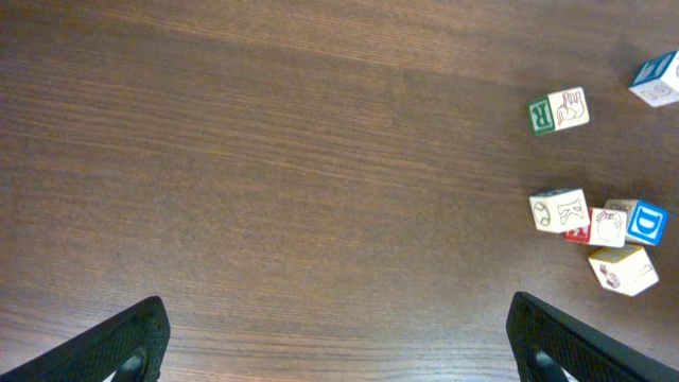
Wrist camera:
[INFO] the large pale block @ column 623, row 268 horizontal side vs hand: Right.
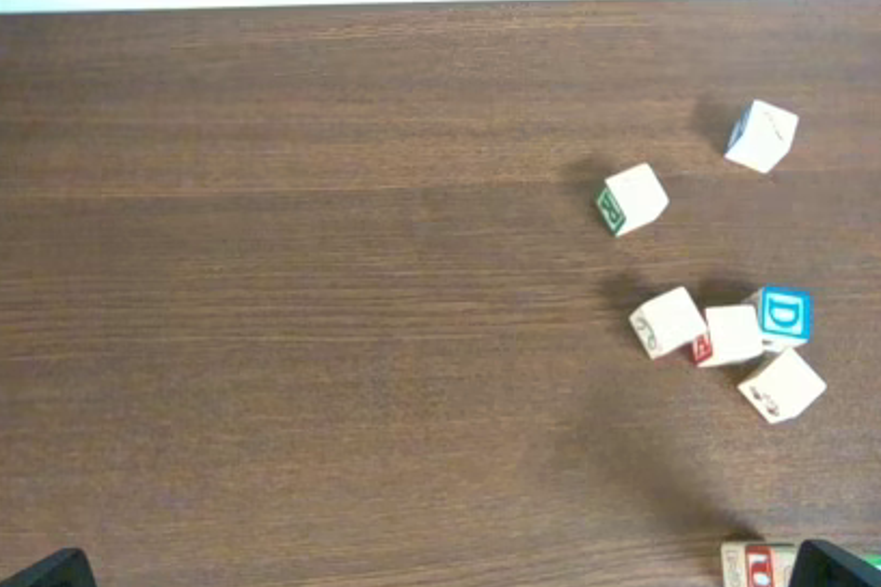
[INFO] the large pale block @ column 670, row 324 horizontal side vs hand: Right.
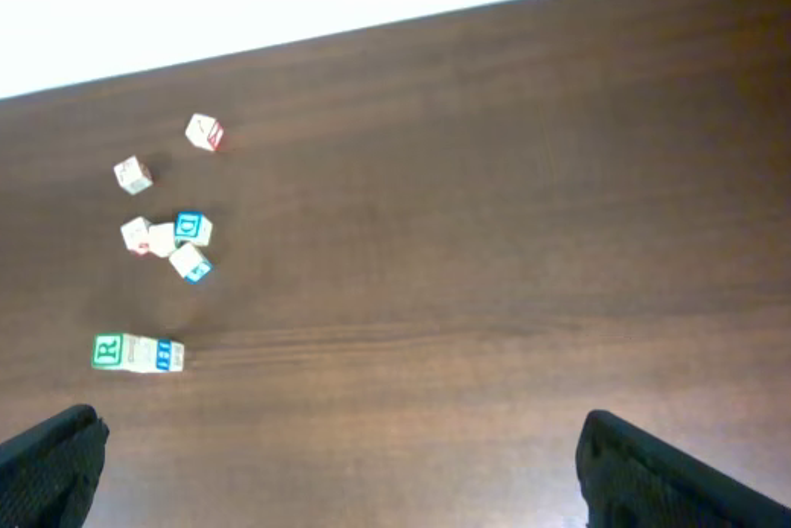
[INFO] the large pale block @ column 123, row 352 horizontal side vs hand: Left.
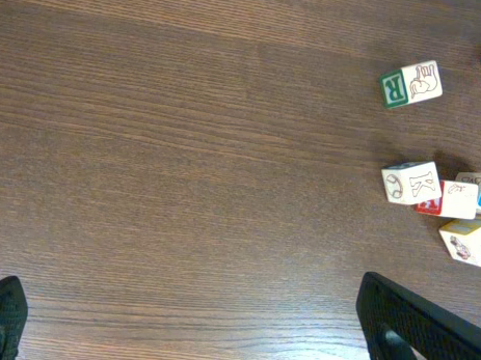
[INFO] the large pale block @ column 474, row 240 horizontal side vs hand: Right.
